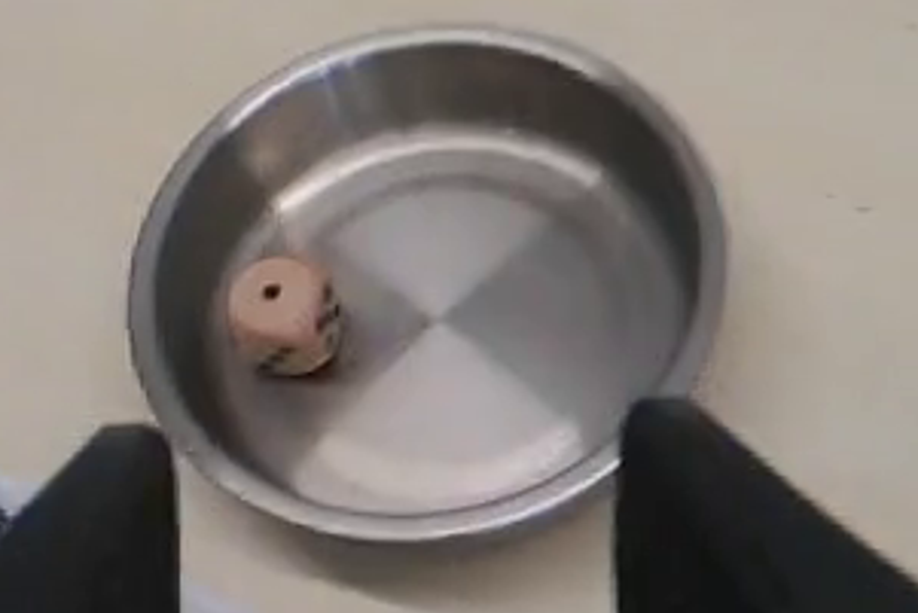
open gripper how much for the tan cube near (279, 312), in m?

Around 0.035 m across.

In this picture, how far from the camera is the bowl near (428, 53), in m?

Estimated at 0.497 m.

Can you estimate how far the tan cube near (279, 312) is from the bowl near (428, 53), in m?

0.103 m

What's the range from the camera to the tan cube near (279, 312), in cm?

Around 45.8 cm.

